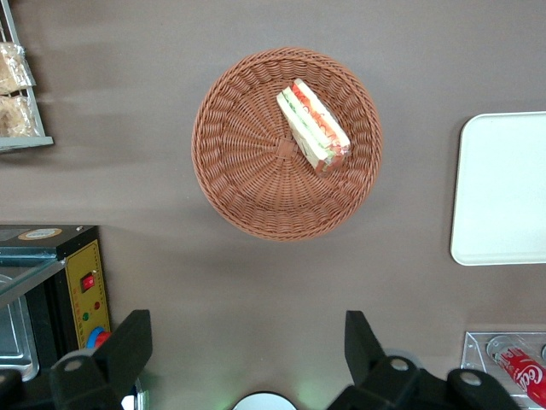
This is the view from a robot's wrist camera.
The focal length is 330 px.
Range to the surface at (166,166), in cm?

Around 57.5 centimetres.

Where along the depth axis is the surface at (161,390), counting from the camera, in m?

Around 0.688 metres.

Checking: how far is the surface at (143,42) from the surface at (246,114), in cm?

Around 20.1 centimetres.

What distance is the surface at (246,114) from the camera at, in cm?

Around 53.8 centimetres.

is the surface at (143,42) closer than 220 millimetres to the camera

No.

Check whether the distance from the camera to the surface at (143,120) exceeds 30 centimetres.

Yes.

